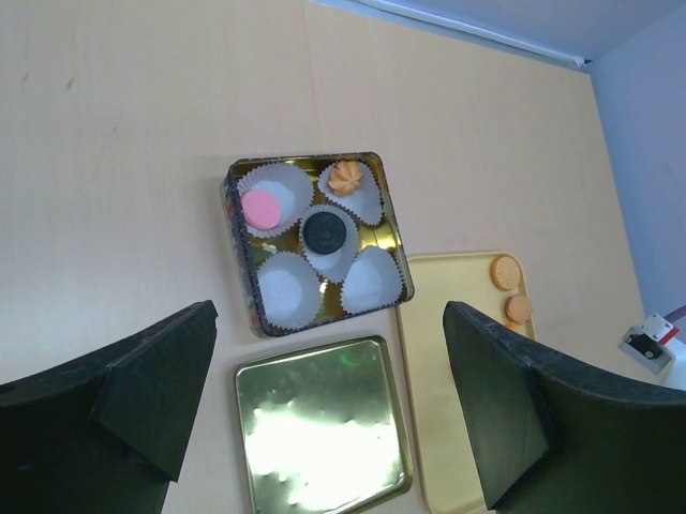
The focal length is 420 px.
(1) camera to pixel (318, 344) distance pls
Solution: 448 millimetres
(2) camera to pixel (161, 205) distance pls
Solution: 400 millimetres
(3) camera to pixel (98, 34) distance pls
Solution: 402 millimetres
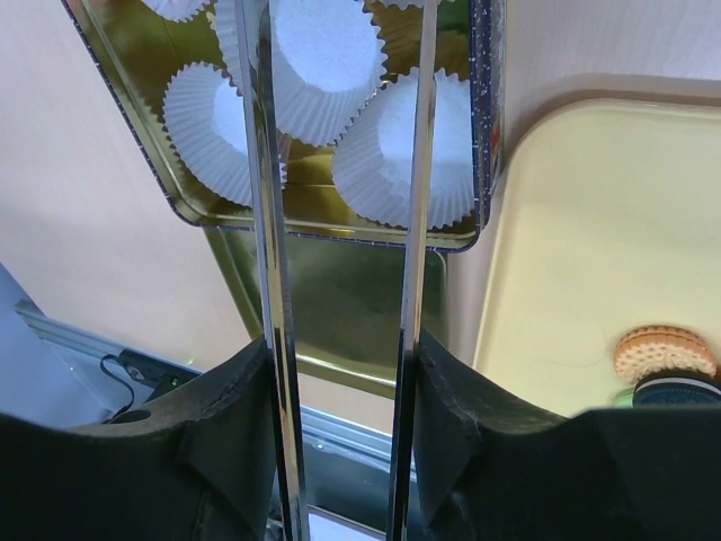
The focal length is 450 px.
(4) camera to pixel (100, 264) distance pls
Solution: 439 millimetres
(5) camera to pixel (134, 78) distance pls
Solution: 208 millimetres
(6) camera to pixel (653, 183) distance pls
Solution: 192 millimetres
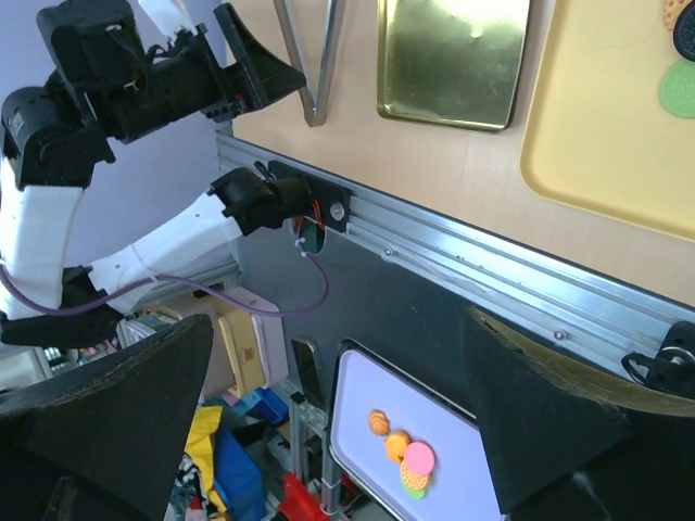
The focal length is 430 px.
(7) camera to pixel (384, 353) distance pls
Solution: 661 millimetres
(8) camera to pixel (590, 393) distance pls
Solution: 75 millimetres
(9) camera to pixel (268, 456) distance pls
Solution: 2087 millimetres
